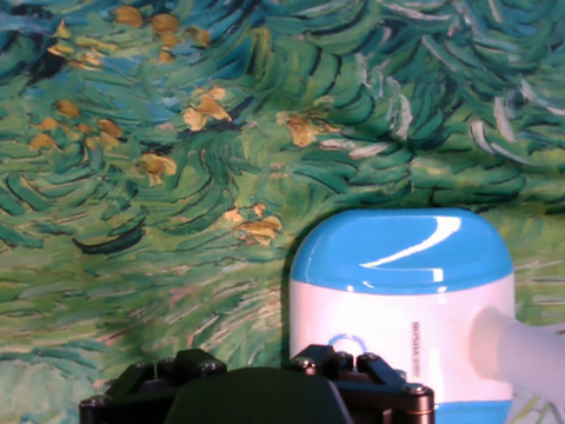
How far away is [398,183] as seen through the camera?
0.361 metres

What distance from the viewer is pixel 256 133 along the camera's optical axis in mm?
337

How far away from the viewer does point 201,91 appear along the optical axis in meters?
0.328

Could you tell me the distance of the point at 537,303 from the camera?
15.91 inches

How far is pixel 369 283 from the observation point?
33.5cm

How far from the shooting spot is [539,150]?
1.320ft

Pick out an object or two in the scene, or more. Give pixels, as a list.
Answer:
- button (351,345)

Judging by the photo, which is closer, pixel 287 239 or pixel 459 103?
pixel 287 239

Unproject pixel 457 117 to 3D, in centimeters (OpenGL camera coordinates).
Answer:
(12.3, 6.7, -38.2)

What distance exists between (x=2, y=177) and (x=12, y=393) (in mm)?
125

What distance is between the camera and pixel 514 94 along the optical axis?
15.56 inches

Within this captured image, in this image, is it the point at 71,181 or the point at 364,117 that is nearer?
the point at 71,181

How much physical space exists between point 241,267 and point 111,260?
0.264ft

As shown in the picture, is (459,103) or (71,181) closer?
(71,181)

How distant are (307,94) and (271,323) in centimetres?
15.1

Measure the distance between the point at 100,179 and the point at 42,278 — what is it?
67mm

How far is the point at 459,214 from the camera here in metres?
0.364

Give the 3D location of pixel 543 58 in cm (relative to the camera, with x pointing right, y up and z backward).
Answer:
(19.1, 11.3, -40.2)
